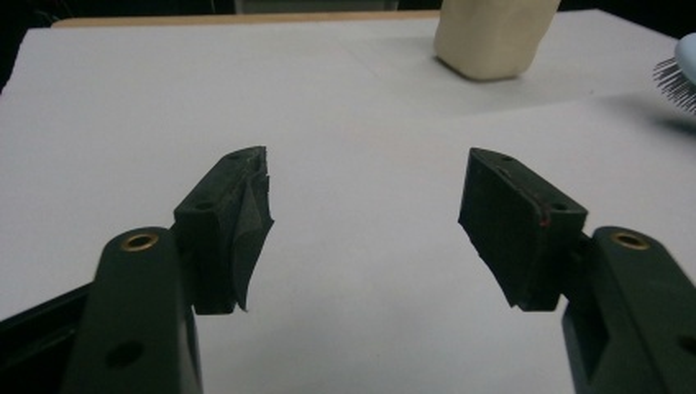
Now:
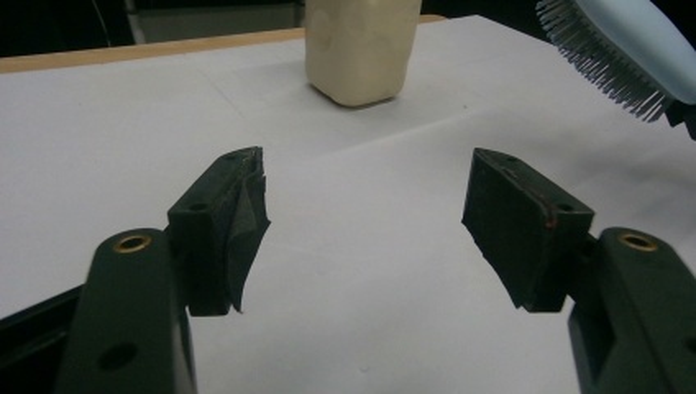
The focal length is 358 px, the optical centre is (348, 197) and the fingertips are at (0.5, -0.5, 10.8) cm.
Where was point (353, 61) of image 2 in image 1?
[492, 34]
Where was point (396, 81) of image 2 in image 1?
[525, 60]
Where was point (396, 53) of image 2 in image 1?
[532, 33]
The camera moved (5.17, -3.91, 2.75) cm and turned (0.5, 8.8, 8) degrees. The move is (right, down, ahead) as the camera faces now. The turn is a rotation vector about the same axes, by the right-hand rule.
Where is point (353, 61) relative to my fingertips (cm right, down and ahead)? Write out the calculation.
Same point in image 1: (492, 34)
Lens distortion: small
Without the rotation = (492, 34) rotated by (-0.5, -8.8, -8) degrees = (409, 31)
Disparity in x = 409 - 353 = 56 px
Pixels from centre = 409 - 348 = 61 px
Depth = (focal length * move right - pixels from centre * move ahead) / disparity = (358 * 5.17 - 61 * 2.75) / 56 = (1850.86 - 167.75) / 56 = 1683.11 / 56 = 30.1 cm
Right of the camera = (x - centre x) * depth / focal length = (353 - 348) * 30.1 / 358 = 0.4 cm
Down from the camera = (y - centre y) * depth / focal length = (61 - 197) * 30.1 / 358 = -11.4 cm
From the fingertips = (right, down, depth) - fingertips = (0.4, -11.4, 30.1) - (0.5, -0.5, 10.8) = (-0.1, -10.9, 19.3) cm
If I closed now, would that point be between the fingertips? no
